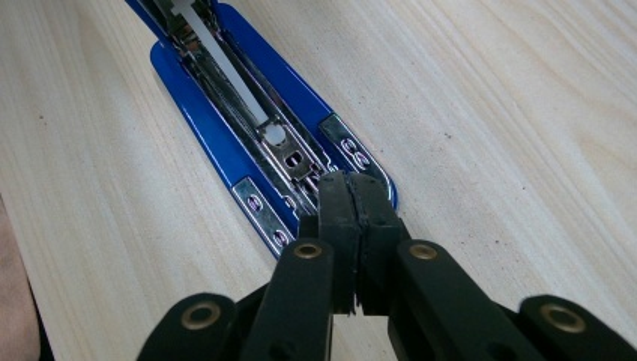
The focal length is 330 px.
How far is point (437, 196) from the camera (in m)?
0.140
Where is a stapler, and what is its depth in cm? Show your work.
Pixel: (275, 139)
Endpoints: (201, 144), (300, 76)
Apparent size = sqrt((300 - 201)^2 + (144 - 76)^2) = 120 px
Real size ≈ 5.3 cm
Distance from the camera = focal length * real size / apparent size = 330 * 5.3 / 120 = 14.6 cm
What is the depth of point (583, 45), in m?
0.154
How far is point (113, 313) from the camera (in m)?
0.137
